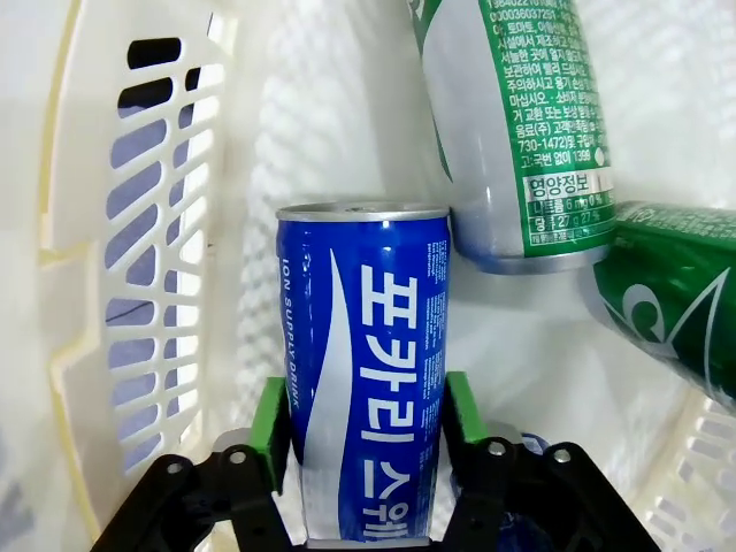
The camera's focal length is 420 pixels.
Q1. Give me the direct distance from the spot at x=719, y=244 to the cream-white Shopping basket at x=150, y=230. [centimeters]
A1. That's roughly 14 cm.

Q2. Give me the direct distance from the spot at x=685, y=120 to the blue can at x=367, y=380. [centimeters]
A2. That's roughly 17 cm.

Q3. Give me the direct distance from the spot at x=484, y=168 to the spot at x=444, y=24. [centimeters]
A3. That's roughly 4 cm.

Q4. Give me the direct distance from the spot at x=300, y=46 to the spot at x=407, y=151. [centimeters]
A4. That's roughly 6 cm.

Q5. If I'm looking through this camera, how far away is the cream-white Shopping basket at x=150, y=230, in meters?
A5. The cream-white Shopping basket at x=150, y=230 sits about 0.10 m away.

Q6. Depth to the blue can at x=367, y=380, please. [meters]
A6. About 0.11 m.

